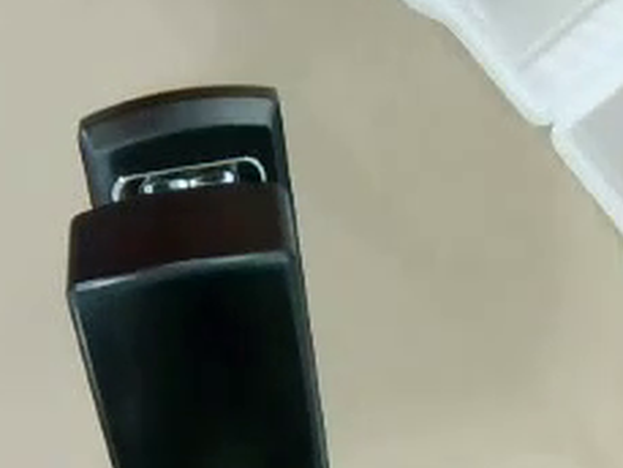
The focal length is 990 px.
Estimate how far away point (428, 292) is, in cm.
47.6
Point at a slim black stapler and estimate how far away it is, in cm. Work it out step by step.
Pixel: (199, 442)
Opposite edges: (107, 446), (323, 414)
Apparent size = sqrt((323 - 107)^2 + (446 - 414)^2) = 218 px
True size: about 2.6 cm
Depth = focal length * true size / apparent size = 990 * 2.6 / 218 = 11.8 cm
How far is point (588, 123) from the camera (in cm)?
43.7
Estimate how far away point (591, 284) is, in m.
0.463
